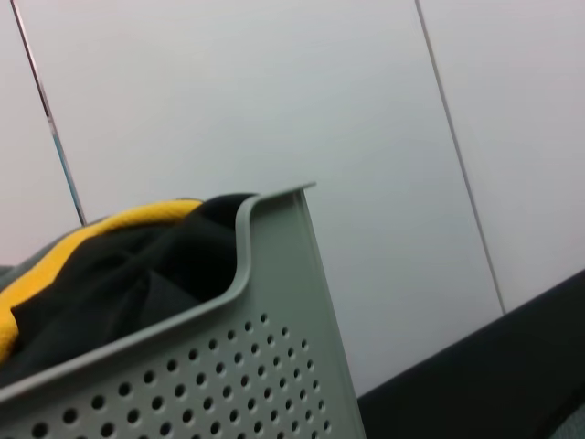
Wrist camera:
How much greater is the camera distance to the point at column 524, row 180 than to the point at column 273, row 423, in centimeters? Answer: ~44.8 cm.
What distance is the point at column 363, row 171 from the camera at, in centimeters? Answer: ~59.5 cm.
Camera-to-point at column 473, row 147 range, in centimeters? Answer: ~66.7 cm.
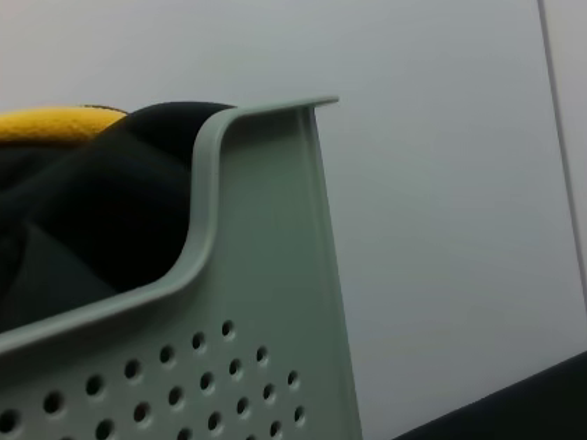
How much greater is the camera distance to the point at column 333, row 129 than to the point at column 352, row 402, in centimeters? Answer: ~27.0 cm.
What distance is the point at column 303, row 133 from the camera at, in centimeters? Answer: ~24.9 cm.
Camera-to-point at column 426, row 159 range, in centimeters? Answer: ~56.5 cm.
